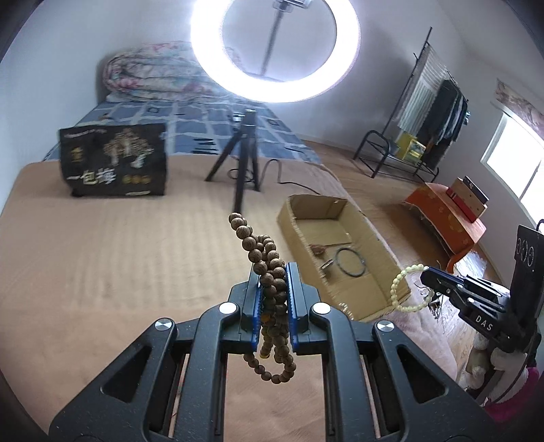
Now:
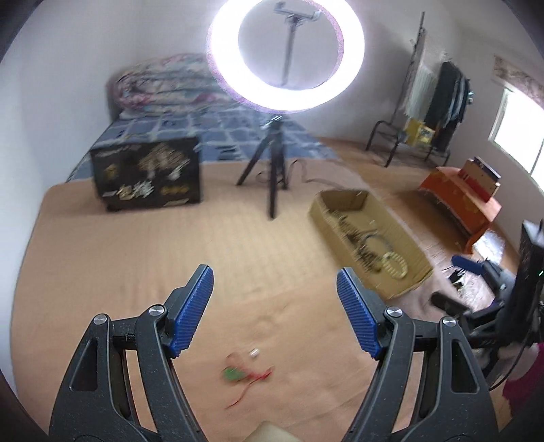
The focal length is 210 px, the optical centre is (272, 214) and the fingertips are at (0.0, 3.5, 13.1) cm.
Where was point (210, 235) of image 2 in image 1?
[167, 232]
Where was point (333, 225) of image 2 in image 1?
[300, 234]
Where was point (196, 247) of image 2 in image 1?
[150, 243]
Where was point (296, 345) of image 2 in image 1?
[242, 364]
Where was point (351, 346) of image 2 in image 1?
[305, 371]
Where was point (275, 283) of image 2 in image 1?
[226, 292]
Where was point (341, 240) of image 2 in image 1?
[307, 251]
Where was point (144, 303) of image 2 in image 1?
[91, 295]
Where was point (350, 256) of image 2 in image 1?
[316, 270]
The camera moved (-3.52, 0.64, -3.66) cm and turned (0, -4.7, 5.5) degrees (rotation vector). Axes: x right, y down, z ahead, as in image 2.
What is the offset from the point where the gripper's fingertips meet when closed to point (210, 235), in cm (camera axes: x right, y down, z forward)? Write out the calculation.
Match in image 1: (167, 232)
Lens distortion: too large to triangulate
Depth by eye ≈ 37.2 cm
Right of the camera ≈ -11.4 cm
Down from the camera ≈ 3.9 cm
From the fingertips = (right, down, depth) - fingertips = (-11.4, 3.9, 37.2) - (0.0, 3.5, 13.1) = (-11.4, 0.4, 24.1) cm
Would closing now pinch that exact spot? no
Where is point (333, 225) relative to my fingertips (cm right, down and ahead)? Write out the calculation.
Match in image 1: (300, 234)
Lens distortion: too large to triangulate
Depth by eye ≈ 36.0 cm
Right of the camera ≈ 10.6 cm
Down from the camera ≈ 2.0 cm
From the fingertips = (right, down, depth) - fingertips = (10.6, 2.0, 36.0) - (0.0, 3.5, 13.1) = (10.6, -1.5, 22.9) cm
Would closing now pinch that exact spot? no
